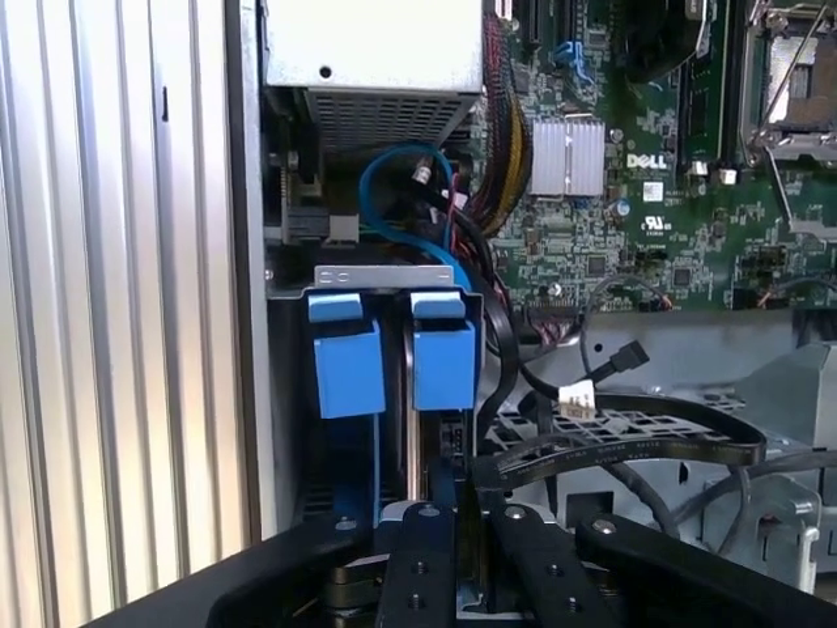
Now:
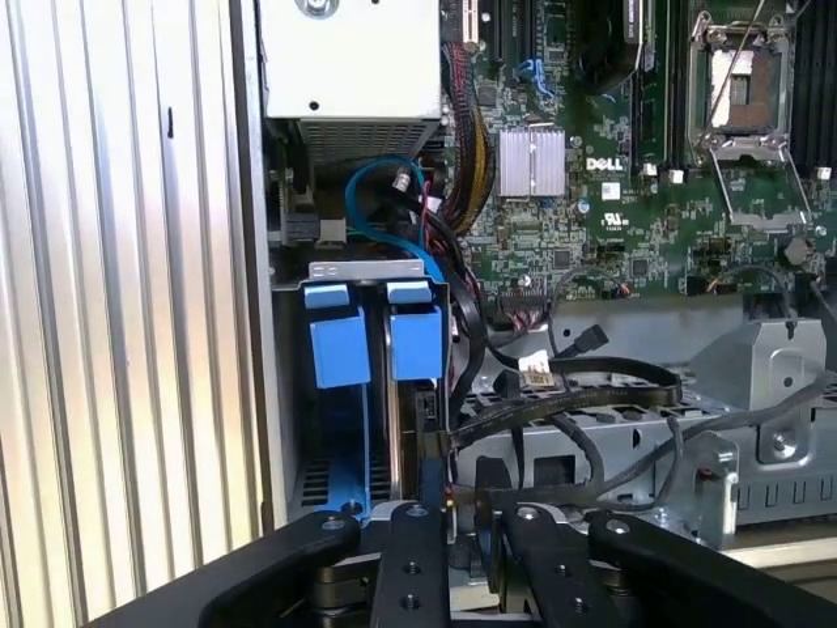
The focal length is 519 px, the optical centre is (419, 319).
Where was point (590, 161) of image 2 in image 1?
[631, 158]
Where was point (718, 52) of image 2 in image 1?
[778, 39]
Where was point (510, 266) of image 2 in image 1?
[539, 272]
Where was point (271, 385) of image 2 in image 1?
[264, 416]
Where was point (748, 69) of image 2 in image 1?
[811, 59]
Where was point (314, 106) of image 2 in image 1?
[326, 73]
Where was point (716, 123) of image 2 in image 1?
[773, 118]
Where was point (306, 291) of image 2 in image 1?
[311, 300]
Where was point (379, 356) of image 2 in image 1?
[397, 380]
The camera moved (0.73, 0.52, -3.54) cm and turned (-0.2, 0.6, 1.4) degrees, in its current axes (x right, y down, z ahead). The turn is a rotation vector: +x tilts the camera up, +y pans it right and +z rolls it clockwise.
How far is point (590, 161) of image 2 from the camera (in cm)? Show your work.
Same point in image 1: (631, 158)
Lens distortion: small
Without the rotation = (631, 158) rotated by (0.2, -0.6, -1.4) degrees = (621, 152)
Disparity in x = 621 − 590 = 31 px
Pixels from centre = 621 − 419 = 202 px
Depth = (focal length × move right − pixels from centre × move ahead) ÷ disparity = (519 × 0.73 − 202 × (-3.54)) ÷ 31 = (378.87 − (-715.08)) ÷ 31 = 1093.95 ÷ 31 = 35.3 cm
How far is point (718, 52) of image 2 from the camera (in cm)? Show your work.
Same point in image 1: (778, 39)
Lens distortion: small
Without the rotation = (778, 39) rotated by (0.2, -0.6, -1.4) degrees = (764, 30)
Disparity in x = 764 − 718 = 46 px
Pixels from centre = 764 − 419 = 345 px
Depth = (focal length × move right − pixels from centre × move ahead) ÷ disparity = (519 × 0.73 − 345 × (-3.54)) ÷ 46 = (378.87 − (-1221.3)) ÷ 46 = 1600.17 ÷ 46 = 34.8 cm
